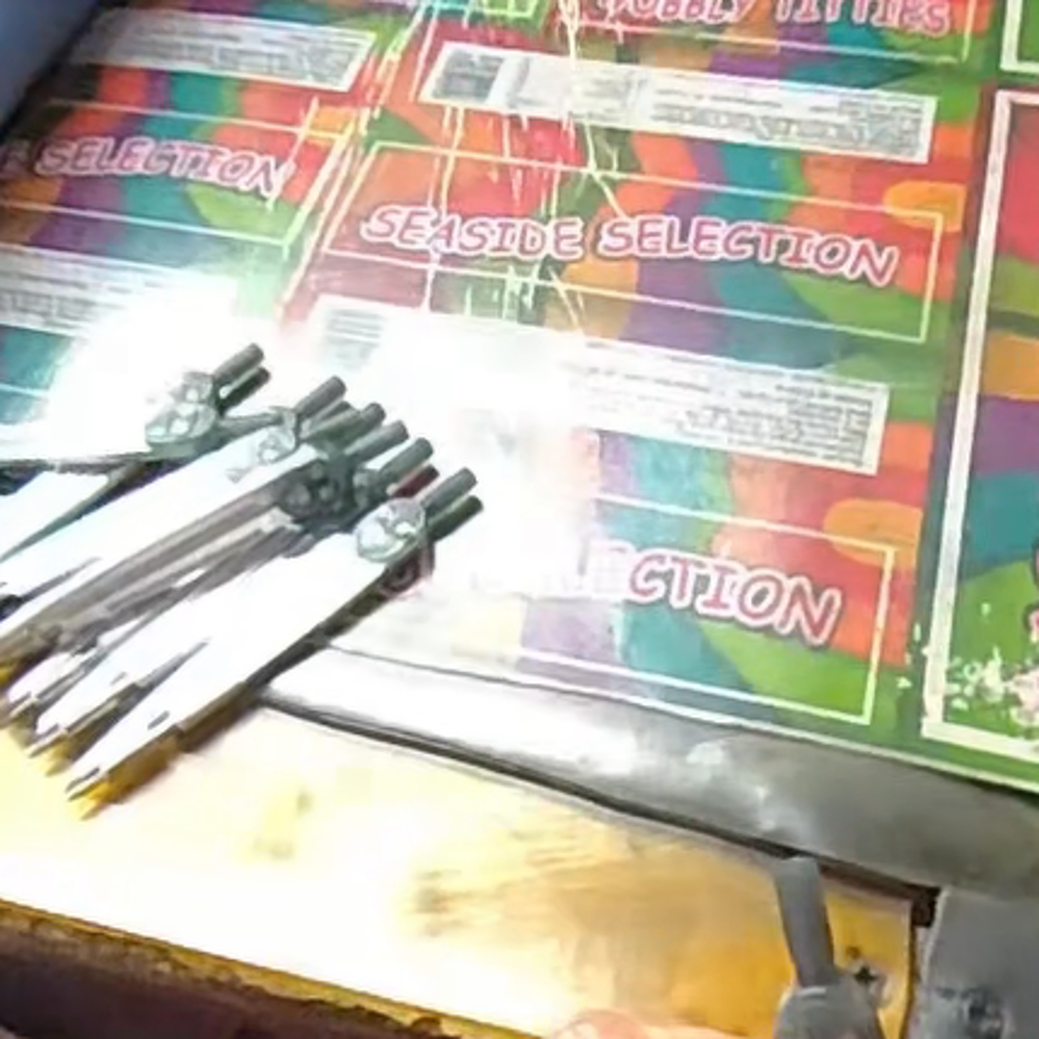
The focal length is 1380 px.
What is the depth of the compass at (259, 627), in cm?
31.3
